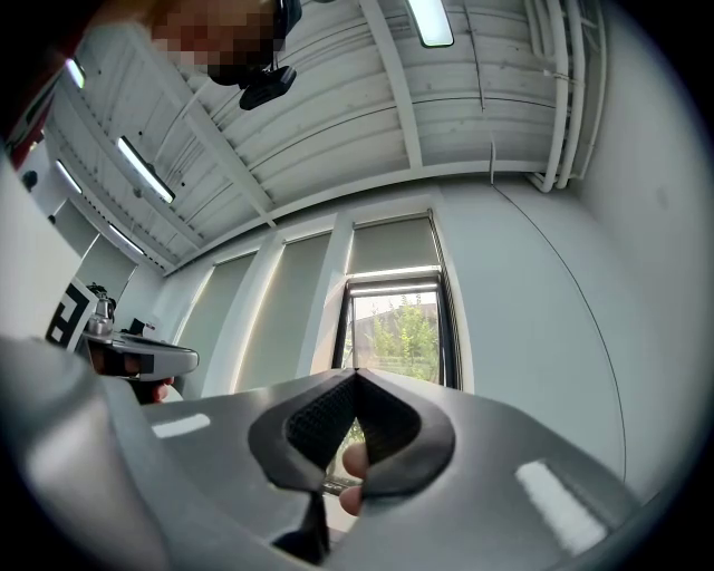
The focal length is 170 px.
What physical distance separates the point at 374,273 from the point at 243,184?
170.3cm

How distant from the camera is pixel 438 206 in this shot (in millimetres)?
1169

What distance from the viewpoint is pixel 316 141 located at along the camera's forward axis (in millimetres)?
1270

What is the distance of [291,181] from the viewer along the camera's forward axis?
1628 millimetres

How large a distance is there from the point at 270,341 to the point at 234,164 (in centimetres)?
185.4

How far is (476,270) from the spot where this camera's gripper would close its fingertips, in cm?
96.6

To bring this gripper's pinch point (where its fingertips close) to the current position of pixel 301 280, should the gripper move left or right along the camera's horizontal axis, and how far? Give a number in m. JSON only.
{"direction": "left", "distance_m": 0.492}

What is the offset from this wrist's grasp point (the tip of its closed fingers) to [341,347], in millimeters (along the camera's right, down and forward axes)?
(-89, 368, 998)

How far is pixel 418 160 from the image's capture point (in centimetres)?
116.5

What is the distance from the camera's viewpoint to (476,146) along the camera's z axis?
1.05 metres

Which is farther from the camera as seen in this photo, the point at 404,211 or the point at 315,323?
the point at 404,211

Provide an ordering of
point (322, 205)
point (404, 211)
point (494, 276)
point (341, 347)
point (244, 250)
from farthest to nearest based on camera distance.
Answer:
1. point (244, 250)
2. point (322, 205)
3. point (404, 211)
4. point (341, 347)
5. point (494, 276)

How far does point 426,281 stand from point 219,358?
1810mm

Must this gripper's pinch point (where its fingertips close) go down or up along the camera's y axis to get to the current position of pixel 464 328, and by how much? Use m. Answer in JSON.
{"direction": "down", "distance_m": 0.154}

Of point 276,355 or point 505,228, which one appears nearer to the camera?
point 505,228

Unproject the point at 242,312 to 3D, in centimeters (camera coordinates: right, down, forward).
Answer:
(-102.1, 25.0, 135.5)

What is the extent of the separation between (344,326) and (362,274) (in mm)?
425

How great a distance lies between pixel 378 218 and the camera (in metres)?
1.56

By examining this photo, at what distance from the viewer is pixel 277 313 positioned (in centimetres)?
140.5

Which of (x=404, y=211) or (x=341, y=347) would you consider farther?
(x=404, y=211)

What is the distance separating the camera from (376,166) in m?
1.41

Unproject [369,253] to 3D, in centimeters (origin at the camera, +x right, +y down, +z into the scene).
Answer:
(11.6, -26.8, 142.5)

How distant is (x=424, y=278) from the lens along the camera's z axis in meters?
1.16

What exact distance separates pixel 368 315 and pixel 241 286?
130.7cm

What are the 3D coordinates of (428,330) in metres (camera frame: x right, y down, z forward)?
(0.538, 0.338, 1.179)

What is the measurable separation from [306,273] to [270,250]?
59.9 cm

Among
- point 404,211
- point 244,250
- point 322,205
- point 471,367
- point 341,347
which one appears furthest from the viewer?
point 244,250
